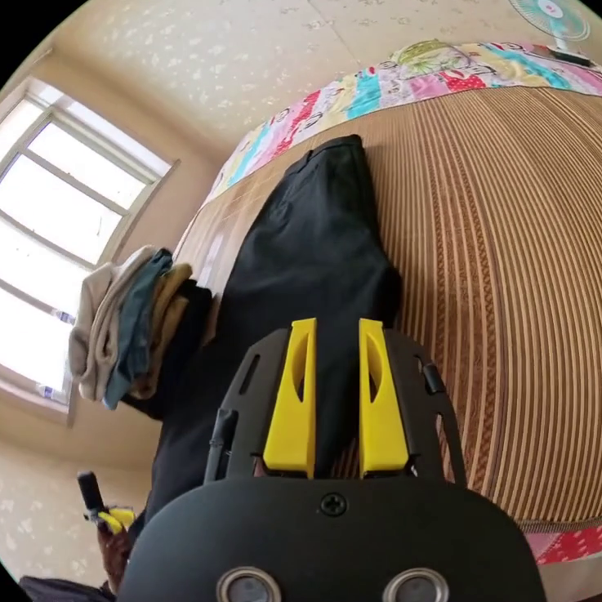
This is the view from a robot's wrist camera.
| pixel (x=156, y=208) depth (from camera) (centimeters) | 137.6 |
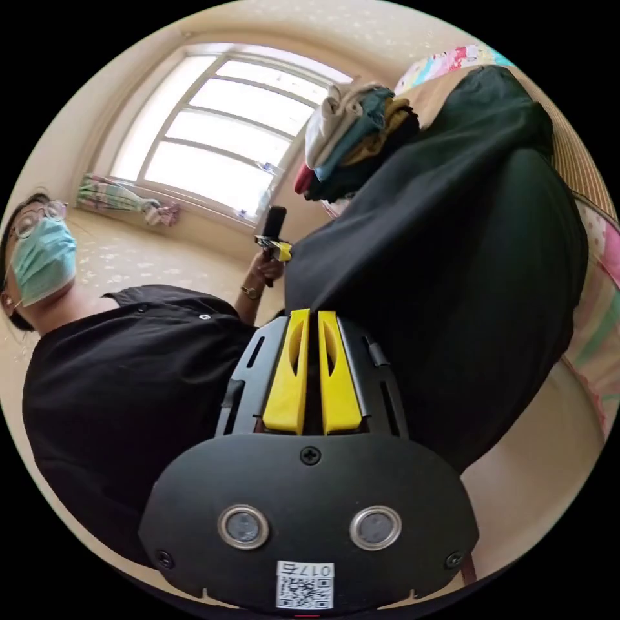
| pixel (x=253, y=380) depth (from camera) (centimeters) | 7.3 |
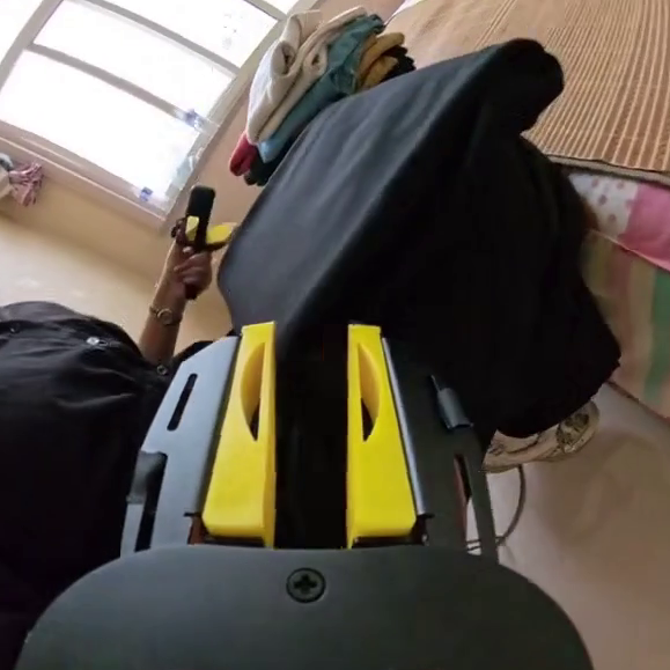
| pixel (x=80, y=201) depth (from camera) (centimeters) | 120.0 |
